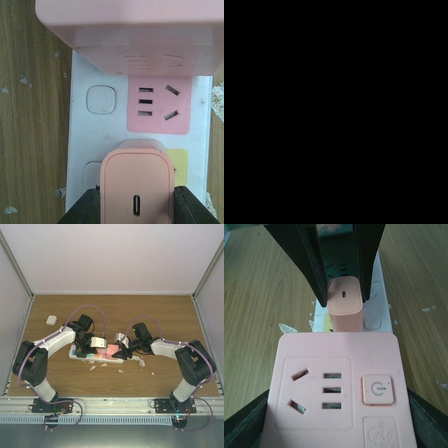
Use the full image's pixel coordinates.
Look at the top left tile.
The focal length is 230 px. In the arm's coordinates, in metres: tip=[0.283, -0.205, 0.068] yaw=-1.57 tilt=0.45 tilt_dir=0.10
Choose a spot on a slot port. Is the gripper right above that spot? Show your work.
Slot port: pixel (137, 204)
Spot straight below the gripper: (137, 202)
Gap right in the picture ≈ 0.000 m
Gap up in the picture ≈ 0.002 m
Picture right, in the arm's axes = (cos(yaw), sin(yaw)) = (cos(-1.57), sin(-1.57)) = (0.001, -1.000)
Picture up, in the arm's axes = (-sin(yaw), cos(yaw)) = (1.000, 0.001)
Move = gap right × picture right + gap up × picture up = 0.000 × (0.001, -1.000) + 0.002 × (1.000, 0.001) = (0.002, 0.000) m
New position = tip + move = (0.283, -0.205) + (0.002, 0.000) = (0.285, -0.205) m
Length of the move = √(0.002² + 0.000²) = 0.002 m
Lined up (within 0.02 m)? 0.002 < 0.02, so yes
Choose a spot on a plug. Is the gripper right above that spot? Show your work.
Plug: pixel (137, 176)
Spot straight below the gripper: (137, 202)
Gap right in the picture ≈ 0.000 m
Gap up in the picture ≈ 0.013 m
Picture right, in the arm's axes = (cos(yaw), sin(yaw)) = (cos(-1.57), sin(-1.57)) = (0.001, -1.000)
Picture up, in the arm's axes = (-sin(yaw), cos(yaw)) = (1.000, 0.001)
Move = gap right × picture right + gap up × picture up = 0.000 × (0.001, -1.000) + 0.013 × (1.000, 0.001) = (0.013, 0.000) m
New position = tip + move = (0.283, -0.205) + (0.013, 0.000) = (0.296, -0.205) m
Length of the move = √(0.013² + 0.000²) = 0.013 m
Lined up (within 0.02 m)? 0.013 < 0.02, so yes
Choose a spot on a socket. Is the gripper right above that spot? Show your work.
Socket: pixel (80, 134)
Spot straight below the gripper: (137, 202)
Gap right in the picture ≈ -0.033 m
Gap up in the picture ≈ 0.026 m
Picture right, in the arm's axes = (cos(yaw), sin(yaw)) = (cos(-1.57), sin(-1.57)) = (0.001, -1.000)
Picture up, in the arm's axes = (-sin(yaw), cos(yaw)) = (1.000, 0.001)
Move = gap right × picture right + gap up × picture up = -0.033 × (0.001, -1.000) + 0.026 × (1.000, 0.001) = (0.026, 0.033) m
New position = tip + move = (0.283, -0.205) + (0.026, 0.033) = (0.309, -0.172) m
Length of the move = √(0.026² + 0.033²) = 0.042 m
Lined up (within 0.02 m)? 0.042 ≥ 0.02, so no
